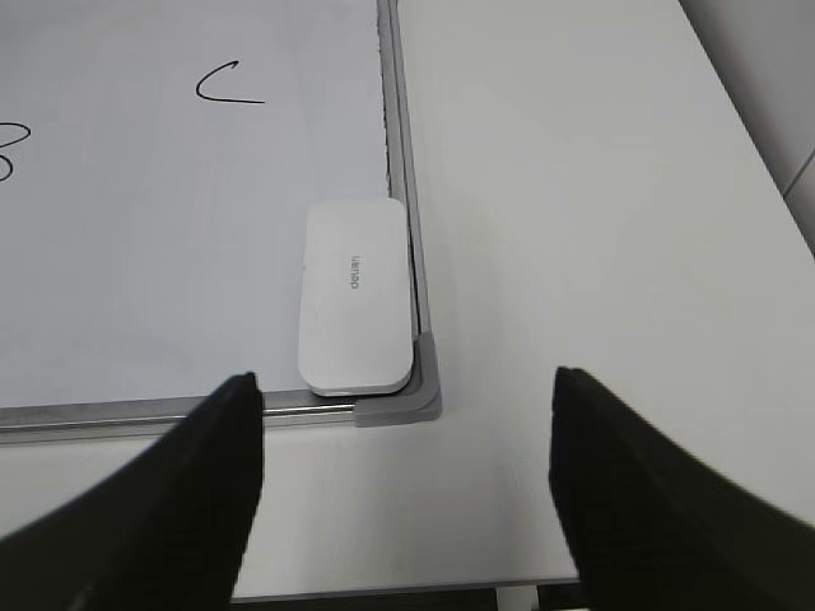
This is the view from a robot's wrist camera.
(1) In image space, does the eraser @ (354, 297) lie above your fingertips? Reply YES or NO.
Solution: YES.
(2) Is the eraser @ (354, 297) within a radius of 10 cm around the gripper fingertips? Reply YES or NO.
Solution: NO.
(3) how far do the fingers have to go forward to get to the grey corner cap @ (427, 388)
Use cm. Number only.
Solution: 17.3
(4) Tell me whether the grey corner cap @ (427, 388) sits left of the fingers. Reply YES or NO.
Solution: NO.
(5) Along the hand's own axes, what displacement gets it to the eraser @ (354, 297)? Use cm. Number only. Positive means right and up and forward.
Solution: (-2.4, -8.1, 21.9)
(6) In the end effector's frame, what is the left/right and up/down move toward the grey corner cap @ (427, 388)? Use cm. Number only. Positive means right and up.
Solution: (1.5, -11.2)
